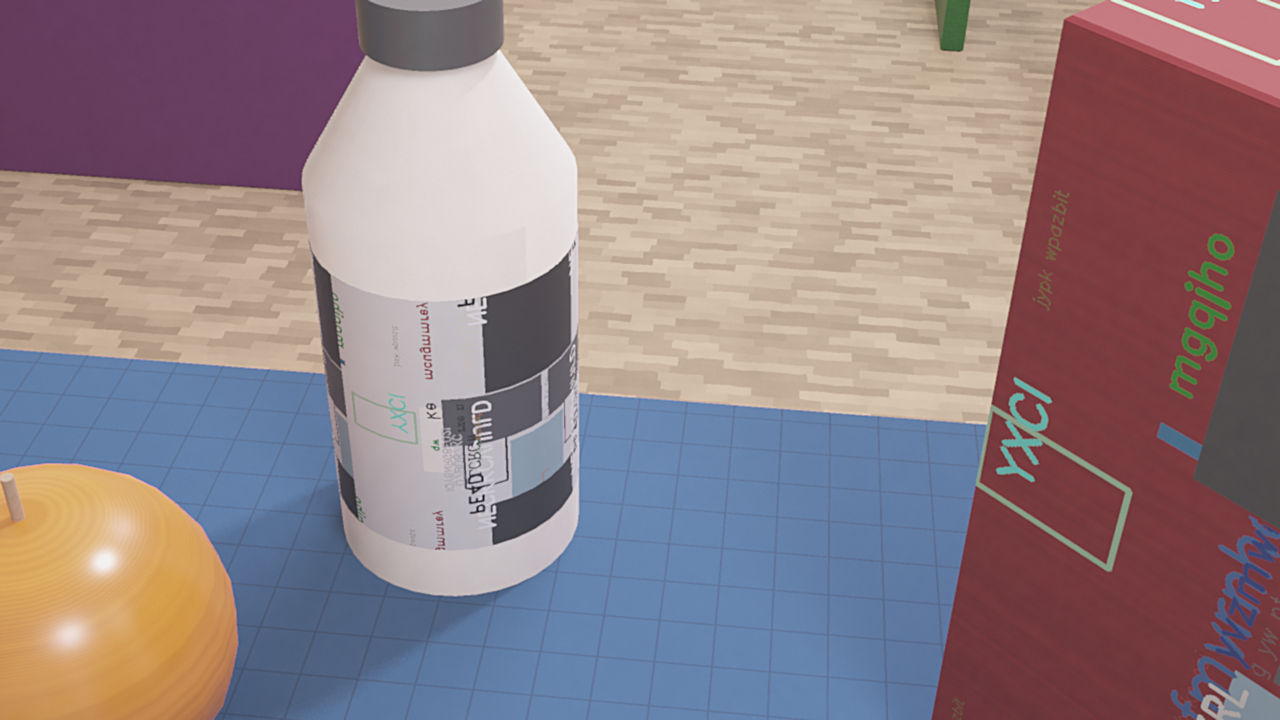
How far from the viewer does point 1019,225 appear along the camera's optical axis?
5.870 ft

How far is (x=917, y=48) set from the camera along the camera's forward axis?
2.150 meters

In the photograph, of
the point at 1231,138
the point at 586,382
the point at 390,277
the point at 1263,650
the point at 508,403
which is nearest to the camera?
the point at 1231,138

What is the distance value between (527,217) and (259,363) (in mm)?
1271

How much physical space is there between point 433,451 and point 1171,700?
165 millimetres

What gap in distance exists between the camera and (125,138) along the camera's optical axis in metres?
1.797

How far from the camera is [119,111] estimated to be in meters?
1.777

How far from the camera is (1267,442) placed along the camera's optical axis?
24.5 cm

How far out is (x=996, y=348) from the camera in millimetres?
1599

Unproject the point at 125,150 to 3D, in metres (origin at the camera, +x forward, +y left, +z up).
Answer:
(1.806, 0.580, 0.236)

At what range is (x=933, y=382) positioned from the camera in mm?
1552

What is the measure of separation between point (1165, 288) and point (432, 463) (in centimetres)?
17.5

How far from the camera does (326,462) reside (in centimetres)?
42.6

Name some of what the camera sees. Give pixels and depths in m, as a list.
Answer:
- bottle (447, 304): 0.336 m

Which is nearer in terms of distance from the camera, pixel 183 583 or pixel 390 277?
pixel 183 583

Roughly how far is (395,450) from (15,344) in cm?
133.4

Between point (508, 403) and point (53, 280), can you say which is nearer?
point (508, 403)

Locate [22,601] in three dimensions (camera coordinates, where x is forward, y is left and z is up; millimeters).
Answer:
(295, 114, -44)
